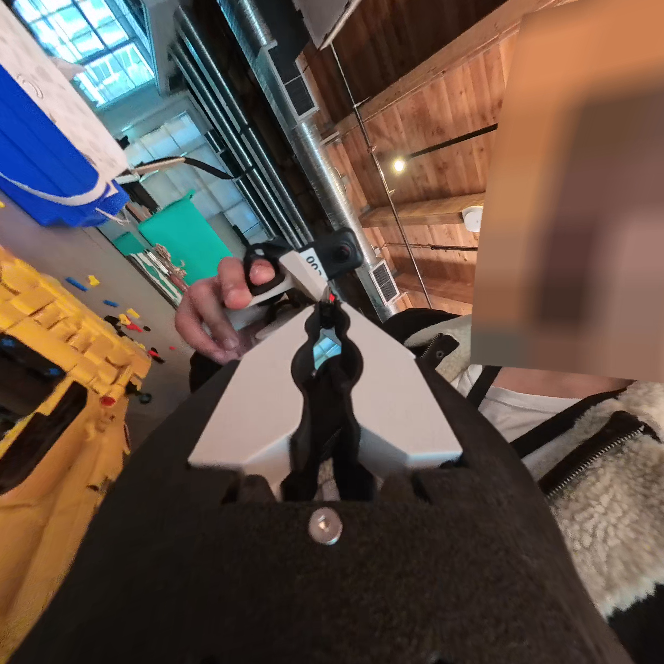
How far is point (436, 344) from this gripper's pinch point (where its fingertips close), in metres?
0.215

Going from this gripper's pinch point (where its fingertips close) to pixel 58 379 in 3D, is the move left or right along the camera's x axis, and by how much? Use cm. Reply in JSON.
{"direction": "left", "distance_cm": 10.5}

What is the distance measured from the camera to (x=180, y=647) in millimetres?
38

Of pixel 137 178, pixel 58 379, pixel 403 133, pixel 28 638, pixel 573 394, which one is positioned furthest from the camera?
pixel 403 133

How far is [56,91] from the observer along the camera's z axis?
425mm

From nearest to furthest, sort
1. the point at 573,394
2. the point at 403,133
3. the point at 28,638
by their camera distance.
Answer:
1. the point at 28,638
2. the point at 573,394
3. the point at 403,133

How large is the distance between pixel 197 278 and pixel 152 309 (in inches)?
34.79

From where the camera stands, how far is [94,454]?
11.9 centimetres

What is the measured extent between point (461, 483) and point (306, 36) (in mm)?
957

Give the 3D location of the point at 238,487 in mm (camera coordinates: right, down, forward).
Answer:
(-20, 34, 60)

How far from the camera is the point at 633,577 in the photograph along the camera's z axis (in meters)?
0.150

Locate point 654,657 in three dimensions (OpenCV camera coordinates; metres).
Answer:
(0.159, 0.160, 0.137)

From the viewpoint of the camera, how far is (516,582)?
4.3 cm

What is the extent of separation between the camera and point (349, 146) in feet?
13.020

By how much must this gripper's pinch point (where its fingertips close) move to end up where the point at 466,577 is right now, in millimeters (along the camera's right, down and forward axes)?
(21, 53, -109)

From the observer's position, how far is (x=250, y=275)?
0.194 meters

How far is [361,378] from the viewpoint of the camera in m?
0.087

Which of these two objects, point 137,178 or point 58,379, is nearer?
point 58,379

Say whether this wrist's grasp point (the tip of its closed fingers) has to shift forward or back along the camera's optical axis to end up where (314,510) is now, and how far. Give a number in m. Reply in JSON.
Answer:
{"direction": "back", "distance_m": 0.101}

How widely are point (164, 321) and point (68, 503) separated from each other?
512 millimetres

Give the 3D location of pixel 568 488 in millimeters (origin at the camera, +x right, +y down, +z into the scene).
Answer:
(157, 104, 185)

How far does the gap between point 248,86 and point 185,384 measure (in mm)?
5797

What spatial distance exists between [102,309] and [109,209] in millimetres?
309

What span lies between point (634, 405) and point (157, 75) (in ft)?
23.802

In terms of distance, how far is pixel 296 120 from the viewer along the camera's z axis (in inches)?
121.67

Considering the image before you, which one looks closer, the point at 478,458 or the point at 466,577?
the point at 466,577

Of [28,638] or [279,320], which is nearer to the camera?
[28,638]
